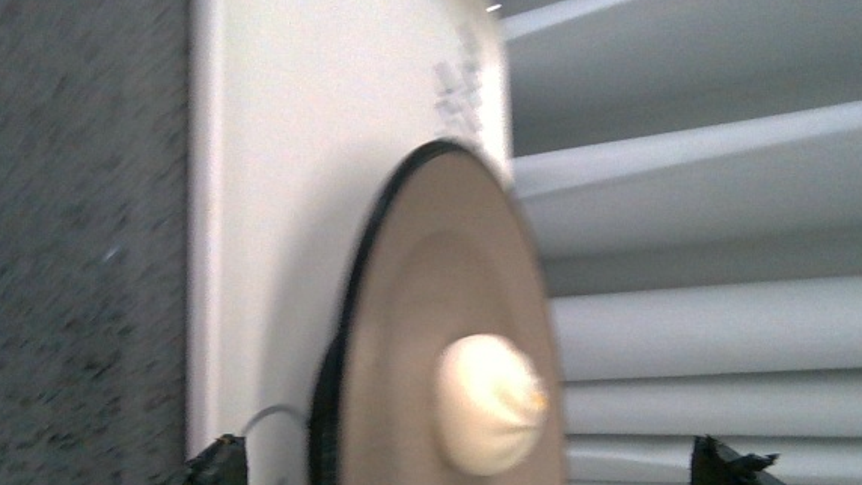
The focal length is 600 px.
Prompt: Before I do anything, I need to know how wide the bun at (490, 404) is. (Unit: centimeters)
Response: around 4.7 cm

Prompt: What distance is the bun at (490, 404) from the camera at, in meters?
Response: around 0.234 m

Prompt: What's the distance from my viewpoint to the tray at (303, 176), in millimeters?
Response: around 221 mm

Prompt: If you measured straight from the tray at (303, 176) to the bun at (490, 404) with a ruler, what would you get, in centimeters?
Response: around 11.1 cm

